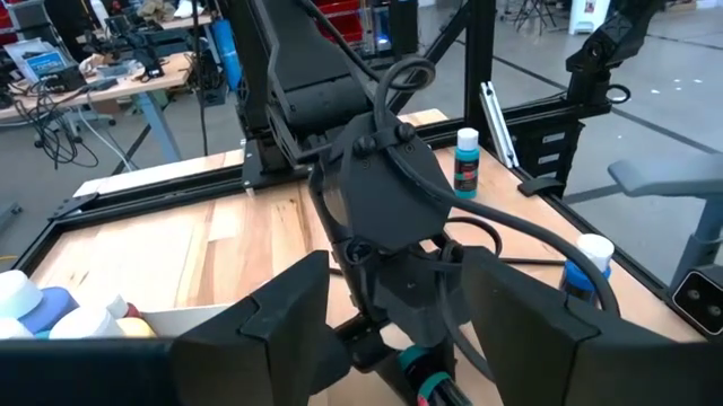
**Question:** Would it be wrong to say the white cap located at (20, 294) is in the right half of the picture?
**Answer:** Yes.

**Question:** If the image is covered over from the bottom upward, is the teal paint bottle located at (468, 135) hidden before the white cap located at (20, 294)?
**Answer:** No.

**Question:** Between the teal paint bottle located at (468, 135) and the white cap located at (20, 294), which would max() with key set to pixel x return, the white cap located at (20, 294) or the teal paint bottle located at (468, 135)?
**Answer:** The teal paint bottle.

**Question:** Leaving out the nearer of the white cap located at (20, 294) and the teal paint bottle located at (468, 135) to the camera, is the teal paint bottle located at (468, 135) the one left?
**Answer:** Yes.

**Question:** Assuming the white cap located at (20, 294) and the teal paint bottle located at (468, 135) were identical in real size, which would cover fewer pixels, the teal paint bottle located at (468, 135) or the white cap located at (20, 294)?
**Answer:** The teal paint bottle.

